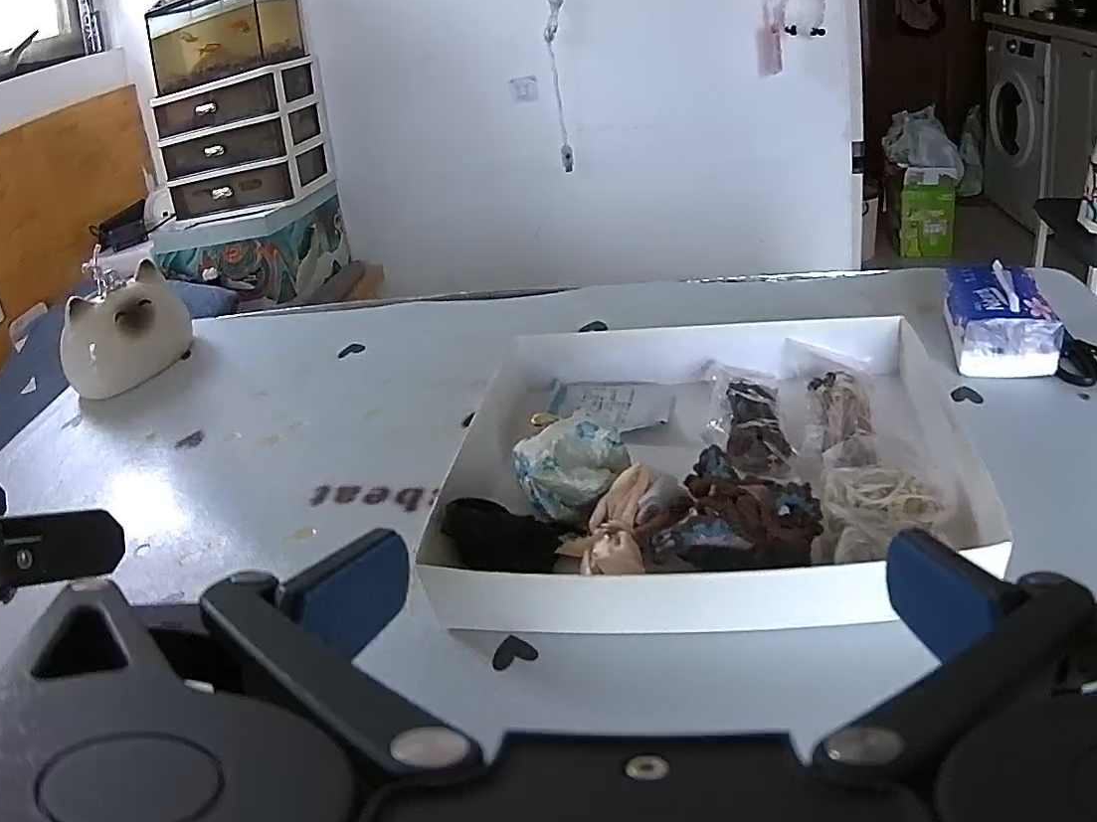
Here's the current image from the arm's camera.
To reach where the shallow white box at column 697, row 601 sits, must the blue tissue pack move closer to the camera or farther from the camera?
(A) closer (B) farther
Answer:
(A) closer
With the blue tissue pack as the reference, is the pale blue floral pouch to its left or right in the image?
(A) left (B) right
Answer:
(A) left
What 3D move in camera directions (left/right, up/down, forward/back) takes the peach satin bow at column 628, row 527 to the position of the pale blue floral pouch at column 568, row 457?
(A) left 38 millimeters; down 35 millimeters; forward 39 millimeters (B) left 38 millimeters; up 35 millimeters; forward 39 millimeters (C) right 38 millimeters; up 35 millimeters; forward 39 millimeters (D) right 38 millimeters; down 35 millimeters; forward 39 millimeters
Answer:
(B) left 38 millimeters; up 35 millimeters; forward 39 millimeters
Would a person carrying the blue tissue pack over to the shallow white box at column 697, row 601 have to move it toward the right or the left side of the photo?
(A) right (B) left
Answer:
(B) left
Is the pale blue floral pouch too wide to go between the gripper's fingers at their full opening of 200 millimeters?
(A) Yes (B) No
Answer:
(B) No
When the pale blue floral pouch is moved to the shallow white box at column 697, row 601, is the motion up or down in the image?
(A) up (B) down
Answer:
(B) down
